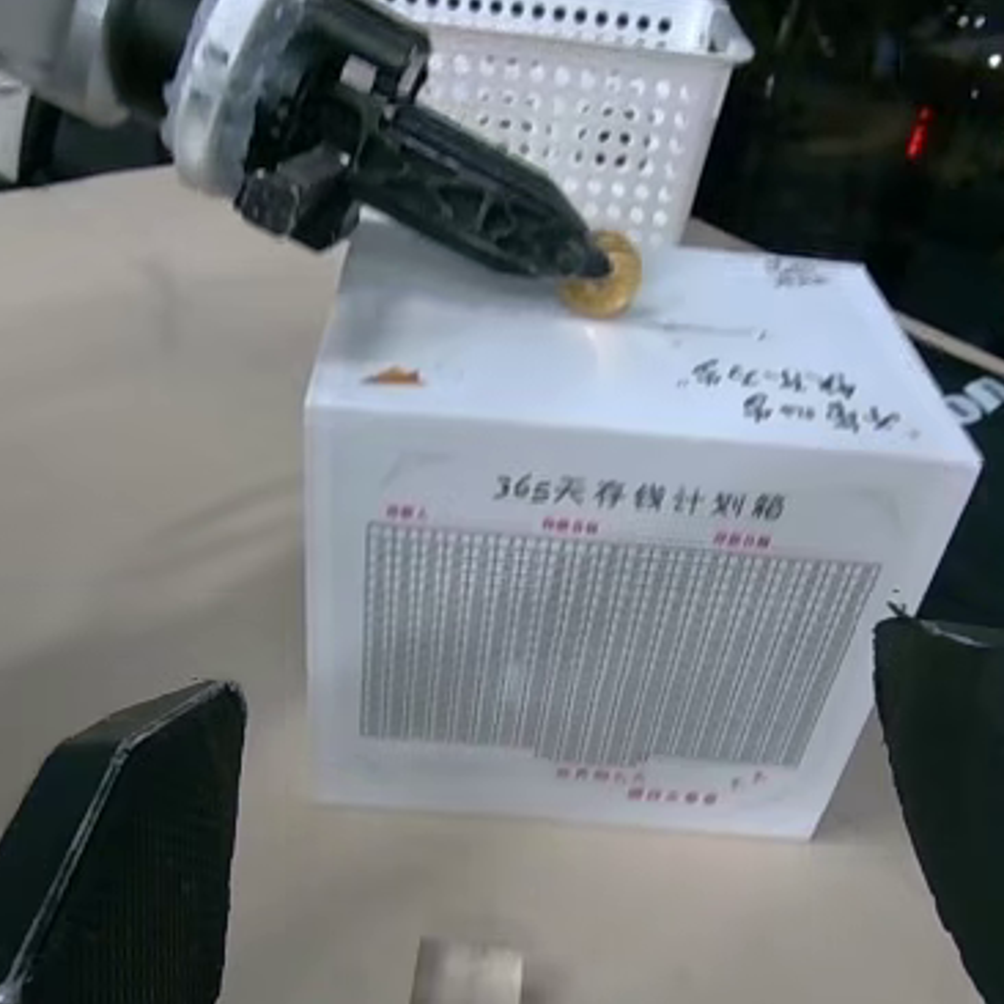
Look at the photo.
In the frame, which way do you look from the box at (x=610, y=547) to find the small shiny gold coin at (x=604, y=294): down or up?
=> up
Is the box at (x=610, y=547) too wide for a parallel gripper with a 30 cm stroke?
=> no
